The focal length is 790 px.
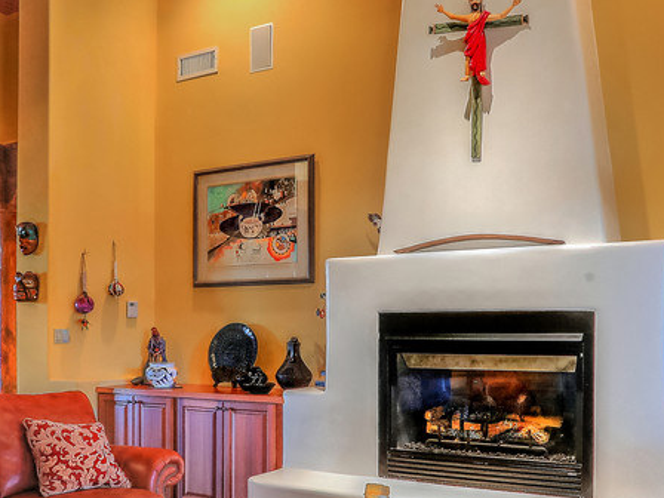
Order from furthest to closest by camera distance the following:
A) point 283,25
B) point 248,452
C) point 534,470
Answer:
1. point 283,25
2. point 248,452
3. point 534,470

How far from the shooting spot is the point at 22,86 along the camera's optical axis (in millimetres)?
5877

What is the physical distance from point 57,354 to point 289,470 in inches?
80.6

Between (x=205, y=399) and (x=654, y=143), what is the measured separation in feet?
9.88

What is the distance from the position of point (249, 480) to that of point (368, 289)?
4.13ft

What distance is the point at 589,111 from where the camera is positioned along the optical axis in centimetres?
410

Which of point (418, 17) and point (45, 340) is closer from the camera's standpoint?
point (418, 17)

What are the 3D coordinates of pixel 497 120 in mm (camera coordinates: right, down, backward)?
(863, -659, -4287)

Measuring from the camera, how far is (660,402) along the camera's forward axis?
3688 millimetres

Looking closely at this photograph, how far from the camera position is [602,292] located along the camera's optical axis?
3.85 m

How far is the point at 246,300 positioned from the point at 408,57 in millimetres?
2057

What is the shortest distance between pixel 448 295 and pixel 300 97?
2.05 metres

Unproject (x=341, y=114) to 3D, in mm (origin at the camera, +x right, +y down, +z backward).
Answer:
(57, -878, -5404)

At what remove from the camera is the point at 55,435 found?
362 centimetres

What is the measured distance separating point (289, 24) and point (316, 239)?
152cm

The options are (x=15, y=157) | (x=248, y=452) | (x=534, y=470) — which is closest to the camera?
(x=534, y=470)

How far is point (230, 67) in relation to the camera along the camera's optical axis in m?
5.91

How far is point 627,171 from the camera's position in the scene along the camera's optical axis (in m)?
4.42

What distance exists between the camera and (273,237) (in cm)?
556

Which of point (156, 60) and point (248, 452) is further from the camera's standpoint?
point (156, 60)

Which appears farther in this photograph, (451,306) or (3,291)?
(3,291)

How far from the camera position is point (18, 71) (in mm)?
6443

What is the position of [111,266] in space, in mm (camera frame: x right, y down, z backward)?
(-1633, 137, -5819)
